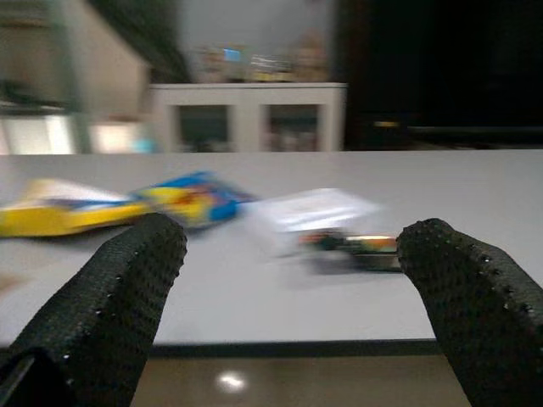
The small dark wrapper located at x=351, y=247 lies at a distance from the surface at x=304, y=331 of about 0.11 meters.
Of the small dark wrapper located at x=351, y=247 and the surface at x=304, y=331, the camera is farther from the small dark wrapper located at x=351, y=247.
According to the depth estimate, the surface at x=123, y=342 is 0.07 meters from the camera.
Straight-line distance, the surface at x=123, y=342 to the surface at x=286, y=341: 0.21 meters.
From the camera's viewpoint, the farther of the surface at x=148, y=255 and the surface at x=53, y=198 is the surface at x=53, y=198.
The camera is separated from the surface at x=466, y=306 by 0.07 meters.
